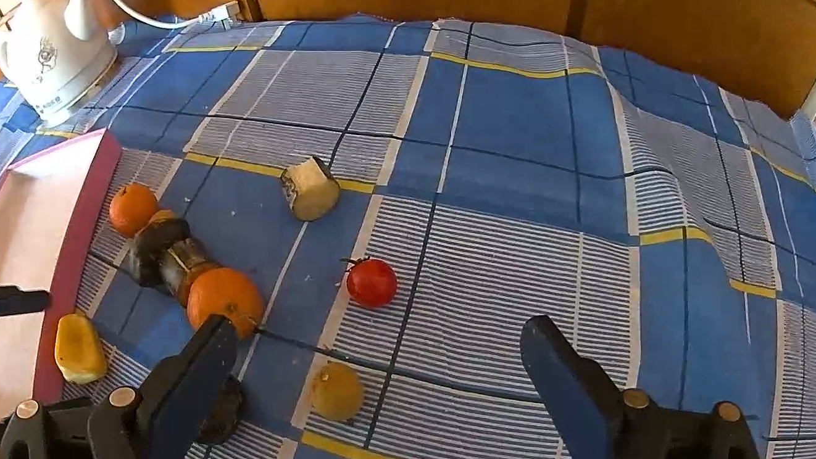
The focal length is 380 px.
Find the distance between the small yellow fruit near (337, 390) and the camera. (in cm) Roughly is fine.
16 centimeters
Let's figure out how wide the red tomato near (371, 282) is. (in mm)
29 millimeters
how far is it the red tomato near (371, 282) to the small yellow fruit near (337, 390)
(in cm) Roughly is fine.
6 centimeters
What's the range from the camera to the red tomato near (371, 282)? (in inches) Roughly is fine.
8 inches
